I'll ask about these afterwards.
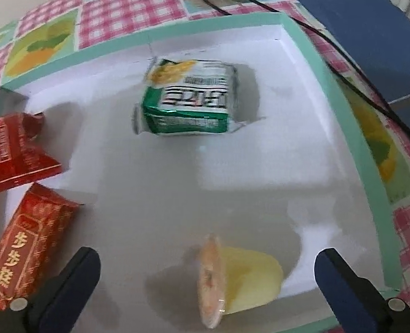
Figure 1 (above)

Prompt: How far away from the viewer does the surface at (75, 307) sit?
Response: 7.7 centimeters

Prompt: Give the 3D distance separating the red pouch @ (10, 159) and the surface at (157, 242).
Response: 12.3 centimeters

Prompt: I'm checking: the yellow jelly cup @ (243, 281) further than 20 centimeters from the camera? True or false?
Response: false

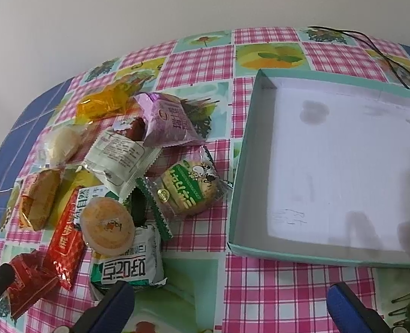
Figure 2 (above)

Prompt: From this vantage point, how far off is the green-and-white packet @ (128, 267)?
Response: 16.1 centimeters

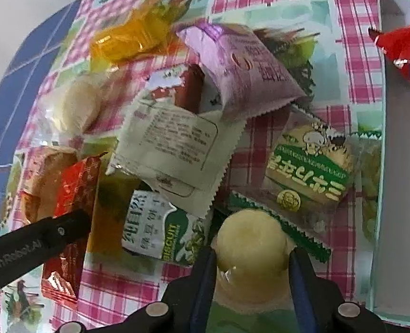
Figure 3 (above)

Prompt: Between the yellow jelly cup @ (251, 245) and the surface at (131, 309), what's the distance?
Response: 12.6 centimeters

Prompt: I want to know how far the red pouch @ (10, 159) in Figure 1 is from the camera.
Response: 14.9 centimeters

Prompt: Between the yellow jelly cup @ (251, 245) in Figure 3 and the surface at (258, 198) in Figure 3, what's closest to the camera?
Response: the yellow jelly cup @ (251, 245) in Figure 3

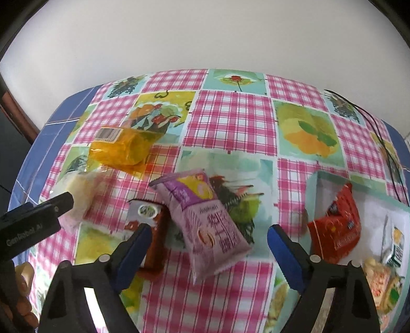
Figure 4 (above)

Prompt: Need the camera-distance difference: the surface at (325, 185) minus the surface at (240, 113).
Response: -7.2 centimeters

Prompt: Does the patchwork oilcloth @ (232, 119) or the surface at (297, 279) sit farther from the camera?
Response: the patchwork oilcloth @ (232, 119)

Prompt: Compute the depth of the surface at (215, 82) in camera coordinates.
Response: 27.1 centimeters

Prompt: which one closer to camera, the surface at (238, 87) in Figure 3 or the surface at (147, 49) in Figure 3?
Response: the surface at (238, 87) in Figure 3

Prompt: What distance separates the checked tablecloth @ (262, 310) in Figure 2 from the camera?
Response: 14.1 centimeters

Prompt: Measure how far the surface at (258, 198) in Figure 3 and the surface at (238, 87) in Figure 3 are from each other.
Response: 6.7 centimeters

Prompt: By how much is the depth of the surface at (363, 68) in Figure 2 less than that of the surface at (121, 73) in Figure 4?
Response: 5.0 centimeters

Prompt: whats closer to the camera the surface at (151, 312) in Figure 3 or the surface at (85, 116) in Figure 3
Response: the surface at (151, 312) in Figure 3

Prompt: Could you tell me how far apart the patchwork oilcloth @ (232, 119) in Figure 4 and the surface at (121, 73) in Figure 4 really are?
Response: 34.2 centimeters

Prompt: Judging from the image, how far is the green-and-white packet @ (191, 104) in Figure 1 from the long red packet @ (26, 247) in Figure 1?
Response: 14.3 centimeters

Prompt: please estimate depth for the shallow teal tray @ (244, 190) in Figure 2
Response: 20.0 centimeters

